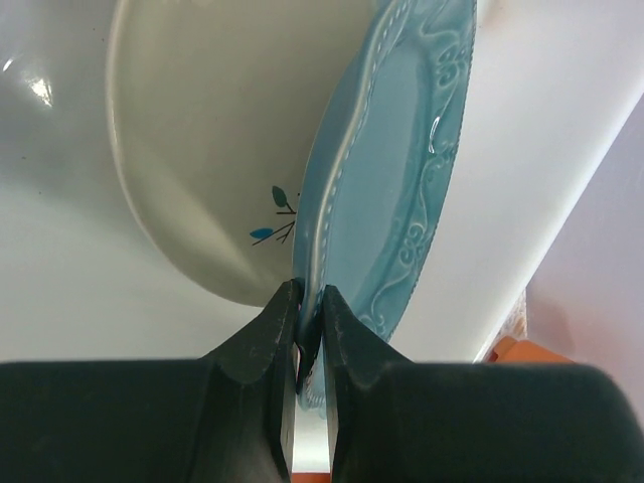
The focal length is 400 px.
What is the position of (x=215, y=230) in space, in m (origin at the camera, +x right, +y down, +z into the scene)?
(-0.045, -0.007, 0.181)

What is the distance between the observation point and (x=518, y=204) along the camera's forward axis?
268 millimetres

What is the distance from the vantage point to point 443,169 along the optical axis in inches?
9.36

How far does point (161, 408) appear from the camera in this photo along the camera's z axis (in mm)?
32

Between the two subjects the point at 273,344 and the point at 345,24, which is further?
the point at 345,24

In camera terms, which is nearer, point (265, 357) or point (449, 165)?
point (265, 357)

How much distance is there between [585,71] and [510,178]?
0.305ft

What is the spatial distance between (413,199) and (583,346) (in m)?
0.712

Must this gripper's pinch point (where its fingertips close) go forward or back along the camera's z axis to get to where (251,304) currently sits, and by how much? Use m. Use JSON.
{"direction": "forward", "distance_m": 0.053}

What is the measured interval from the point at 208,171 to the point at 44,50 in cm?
7.9

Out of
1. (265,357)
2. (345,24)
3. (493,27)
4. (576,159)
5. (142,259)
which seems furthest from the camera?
(493,27)

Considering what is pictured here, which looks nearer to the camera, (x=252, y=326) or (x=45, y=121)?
(x=252, y=326)

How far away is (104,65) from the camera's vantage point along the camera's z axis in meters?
0.171

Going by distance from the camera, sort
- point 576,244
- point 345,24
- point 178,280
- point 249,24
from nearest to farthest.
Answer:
point 249,24 < point 345,24 < point 178,280 < point 576,244

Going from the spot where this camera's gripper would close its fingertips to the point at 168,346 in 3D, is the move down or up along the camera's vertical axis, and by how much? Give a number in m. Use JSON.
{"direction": "down", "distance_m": 0.047}

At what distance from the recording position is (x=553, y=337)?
31.31 inches

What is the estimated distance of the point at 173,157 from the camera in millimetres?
156

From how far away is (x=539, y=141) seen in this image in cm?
27.6

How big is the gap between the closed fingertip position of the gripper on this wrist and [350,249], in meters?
0.075

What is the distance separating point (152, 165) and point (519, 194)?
0.236m

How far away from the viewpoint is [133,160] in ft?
0.463

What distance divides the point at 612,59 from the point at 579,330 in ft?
1.951

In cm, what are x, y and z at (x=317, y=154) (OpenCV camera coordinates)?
(0.1, -3.1, 13.7)

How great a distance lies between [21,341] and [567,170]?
33.4cm

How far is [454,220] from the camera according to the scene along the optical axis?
0.286m

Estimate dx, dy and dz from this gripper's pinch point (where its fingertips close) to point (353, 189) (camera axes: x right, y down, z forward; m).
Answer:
(0.022, -0.047, 0.055)

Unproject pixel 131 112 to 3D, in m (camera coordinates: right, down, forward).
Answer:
(-0.063, -0.046, 0.136)
